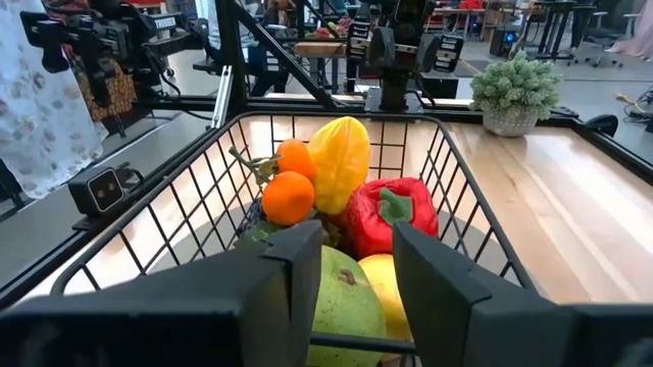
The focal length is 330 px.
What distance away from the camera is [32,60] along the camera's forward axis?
2159 mm

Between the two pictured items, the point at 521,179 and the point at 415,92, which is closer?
the point at 521,179

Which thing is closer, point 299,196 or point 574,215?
point 299,196

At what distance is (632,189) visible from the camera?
46.1 cm

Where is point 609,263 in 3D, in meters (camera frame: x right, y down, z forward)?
(0.288, 0.082, 0.323)

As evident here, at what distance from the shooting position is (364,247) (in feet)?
0.883

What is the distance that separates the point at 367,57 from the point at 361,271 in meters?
0.514

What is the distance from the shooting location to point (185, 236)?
14.63 inches

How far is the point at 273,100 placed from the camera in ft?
2.755

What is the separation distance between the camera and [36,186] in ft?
7.198

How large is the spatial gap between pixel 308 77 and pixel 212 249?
52.4 cm

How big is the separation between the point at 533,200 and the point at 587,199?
7.7 centimetres

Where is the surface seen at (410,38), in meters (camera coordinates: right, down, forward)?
(0.153, -0.260, 0.581)

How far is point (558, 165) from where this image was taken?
20.69 inches

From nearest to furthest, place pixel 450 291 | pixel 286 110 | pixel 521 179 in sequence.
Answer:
pixel 450 291 → pixel 521 179 → pixel 286 110

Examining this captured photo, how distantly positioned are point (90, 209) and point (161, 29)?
0.647m

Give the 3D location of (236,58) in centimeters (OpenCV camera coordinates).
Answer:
(-21.5, -29.7, 77.2)

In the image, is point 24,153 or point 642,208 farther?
point 24,153

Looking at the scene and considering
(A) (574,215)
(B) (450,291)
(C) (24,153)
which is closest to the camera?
(B) (450,291)

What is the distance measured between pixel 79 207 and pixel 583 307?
0.508m

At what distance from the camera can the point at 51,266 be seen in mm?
342

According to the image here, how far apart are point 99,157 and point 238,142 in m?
2.755

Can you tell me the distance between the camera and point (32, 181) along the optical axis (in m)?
2.171
